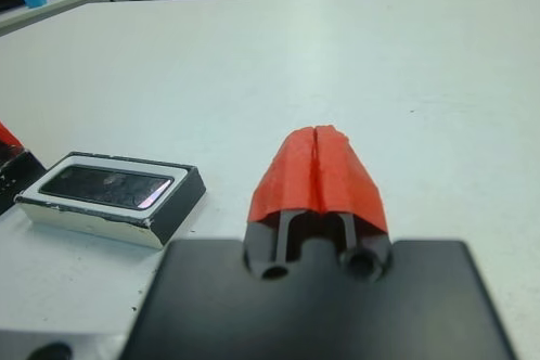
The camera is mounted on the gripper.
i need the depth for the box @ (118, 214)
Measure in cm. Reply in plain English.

In this image, the depth of the box @ (118, 214) is roughly 17.5 cm.

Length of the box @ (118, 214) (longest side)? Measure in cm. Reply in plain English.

The span of the box @ (118, 214) along its longest direction is 10.7 cm.

